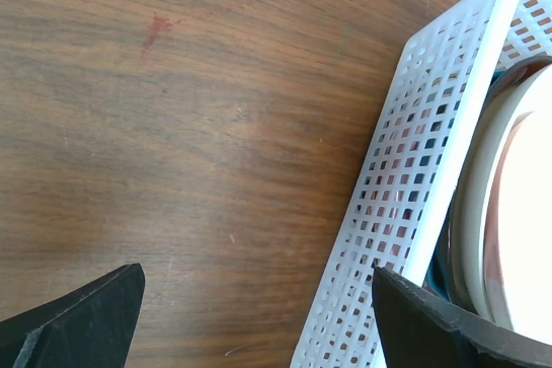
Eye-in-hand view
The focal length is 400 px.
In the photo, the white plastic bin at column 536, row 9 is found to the right of the gripper.
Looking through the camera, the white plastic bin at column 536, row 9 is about 25.6 centimetres away.
